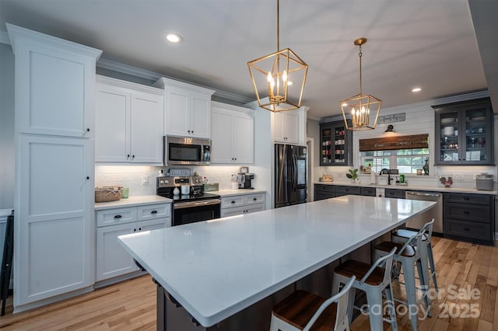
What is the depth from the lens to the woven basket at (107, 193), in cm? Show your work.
Edge pixels: (94, 195), (122, 193)
Real size across the view: about 33.6 cm
Size in the image = sqrt((122 - 94)^2 + (195 - 193)^2) = 28 px
Focal length: about 240 px
Depth = focal length * real size / size in the image = 240 * 33.6 / 28 = 288.0 cm
